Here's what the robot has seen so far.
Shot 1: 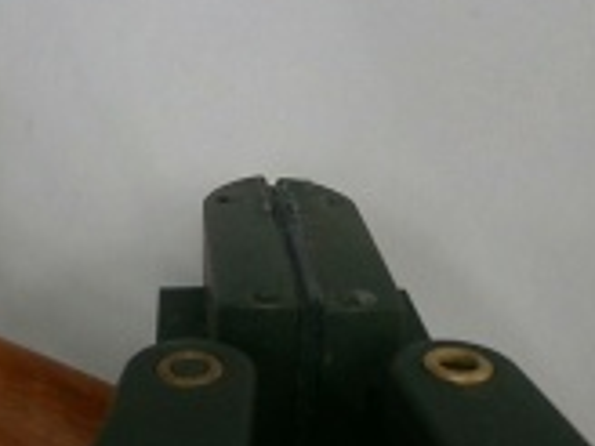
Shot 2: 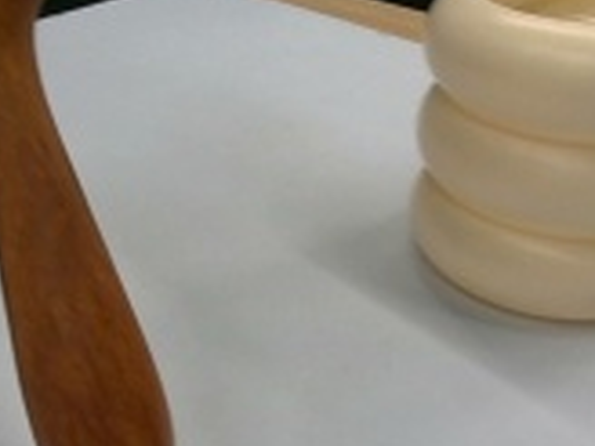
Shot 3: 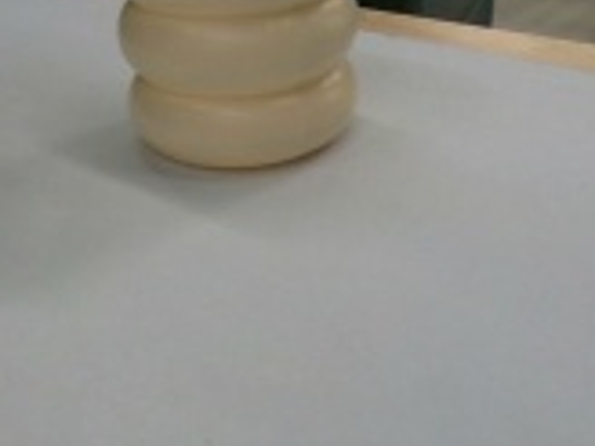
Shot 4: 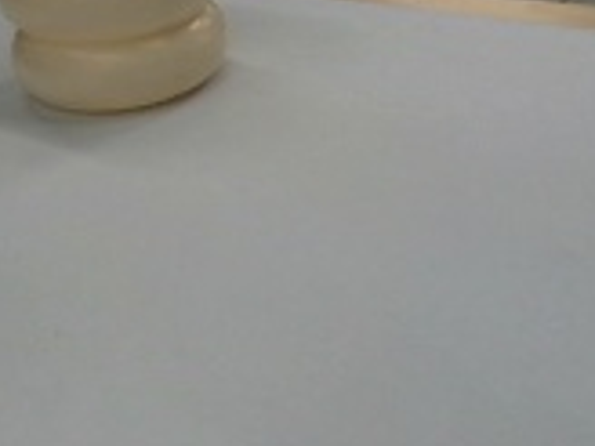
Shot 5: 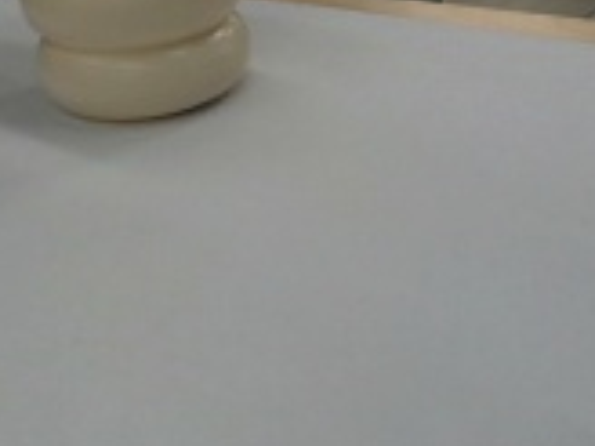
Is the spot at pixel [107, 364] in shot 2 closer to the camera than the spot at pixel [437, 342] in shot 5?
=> Yes
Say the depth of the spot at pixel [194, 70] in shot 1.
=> 125mm
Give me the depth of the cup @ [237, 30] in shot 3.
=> 306mm
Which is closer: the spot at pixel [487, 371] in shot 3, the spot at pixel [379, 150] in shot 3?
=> The spot at pixel [487, 371] in shot 3
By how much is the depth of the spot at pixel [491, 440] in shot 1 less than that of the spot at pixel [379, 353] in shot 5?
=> 150mm
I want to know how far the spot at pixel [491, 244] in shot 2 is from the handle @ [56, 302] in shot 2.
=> 159mm
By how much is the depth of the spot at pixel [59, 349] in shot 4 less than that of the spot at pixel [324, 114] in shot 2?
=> 203mm
